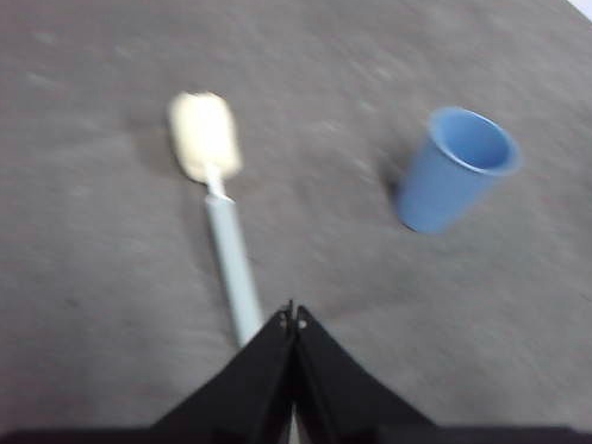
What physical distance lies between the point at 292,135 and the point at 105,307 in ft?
0.90

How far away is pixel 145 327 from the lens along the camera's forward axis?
1.308 feet

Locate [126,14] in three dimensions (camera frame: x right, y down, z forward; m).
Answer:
(-0.198, -0.243, 0.633)

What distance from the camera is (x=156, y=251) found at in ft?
1.45

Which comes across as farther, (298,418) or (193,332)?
(193,332)

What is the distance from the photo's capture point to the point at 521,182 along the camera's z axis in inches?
25.12

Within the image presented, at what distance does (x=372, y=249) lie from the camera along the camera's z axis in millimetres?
509

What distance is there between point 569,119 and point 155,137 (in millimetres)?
573

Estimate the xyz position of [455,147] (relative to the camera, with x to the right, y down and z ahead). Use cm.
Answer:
(14.7, -6.9, 49.8)

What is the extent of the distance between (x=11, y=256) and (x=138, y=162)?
0.459ft

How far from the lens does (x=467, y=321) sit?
0.49 metres

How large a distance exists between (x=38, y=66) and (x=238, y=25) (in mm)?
251

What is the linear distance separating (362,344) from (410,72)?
1.400 ft

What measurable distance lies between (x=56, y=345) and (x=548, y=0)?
1.04 m

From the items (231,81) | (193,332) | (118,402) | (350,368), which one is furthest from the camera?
(231,81)

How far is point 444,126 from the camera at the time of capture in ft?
1.59

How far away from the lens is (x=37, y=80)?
1.726ft

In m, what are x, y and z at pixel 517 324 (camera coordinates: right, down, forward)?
(0.203, 0.094, 0.501)

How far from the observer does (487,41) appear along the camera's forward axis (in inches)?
33.29

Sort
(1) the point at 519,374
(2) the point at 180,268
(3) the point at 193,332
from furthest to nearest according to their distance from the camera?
(1) the point at 519,374 > (2) the point at 180,268 > (3) the point at 193,332

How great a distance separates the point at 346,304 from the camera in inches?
18.18

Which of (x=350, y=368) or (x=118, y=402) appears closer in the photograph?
(x=350, y=368)

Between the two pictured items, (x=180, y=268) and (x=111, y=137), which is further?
(x=111, y=137)
